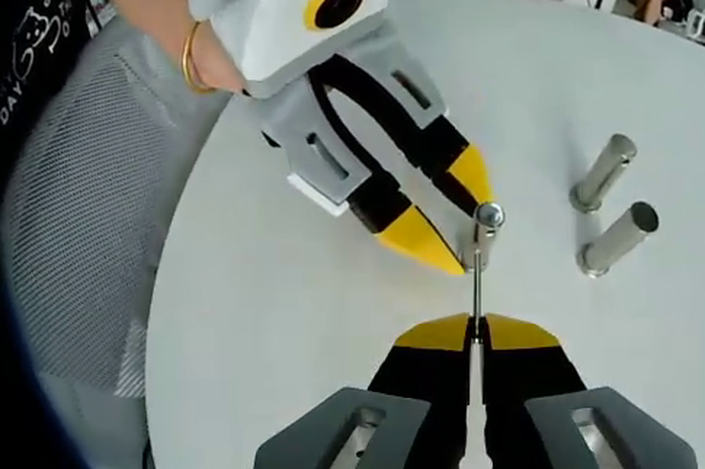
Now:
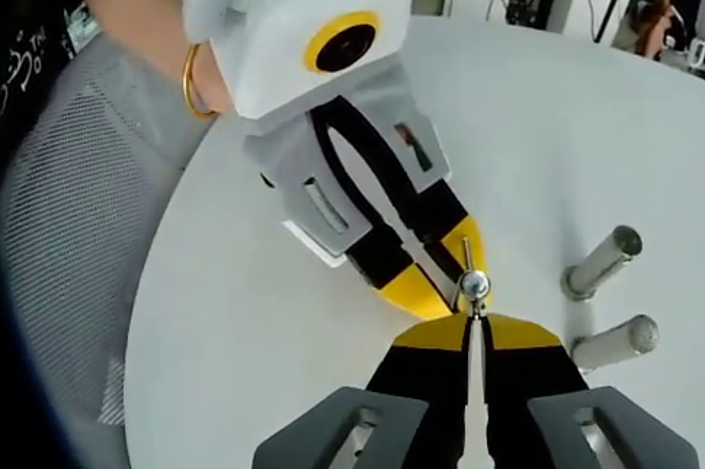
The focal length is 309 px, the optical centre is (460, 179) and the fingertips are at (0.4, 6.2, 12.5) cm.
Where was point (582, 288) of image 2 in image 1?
[588, 199]
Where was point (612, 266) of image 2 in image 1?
[612, 171]
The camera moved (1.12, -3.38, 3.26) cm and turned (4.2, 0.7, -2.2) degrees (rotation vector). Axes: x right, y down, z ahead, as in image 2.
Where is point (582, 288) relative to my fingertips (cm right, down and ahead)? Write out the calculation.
In image 1: (588, 199)
Lens distortion: too large to triangulate
Depth by eye ≈ 17.3 cm
Right of the camera ≈ 7.5 cm
Down from the camera ≈ 6.8 cm
Offset = (right, down, depth) − fingertips = (7.5, 6.8, 17.3) − (0.4, 6.2, 12.5) = (7.1, 0.6, 4.8) cm
Between the fingers? no
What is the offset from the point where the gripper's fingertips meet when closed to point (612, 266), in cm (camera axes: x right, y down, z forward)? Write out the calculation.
In image 1: (612, 171)
Lens distortion: too large to triangulate
Depth by eye ≈ 14.7 cm
Right of the camera ≈ 8.1 cm
Down from the camera ≈ 4.7 cm
Offset = (right, down, depth) − fingertips = (8.1, 4.7, 14.7) − (0.4, 6.2, 12.5) = (7.7, -1.5, 2.2) cm
Between the fingers? no
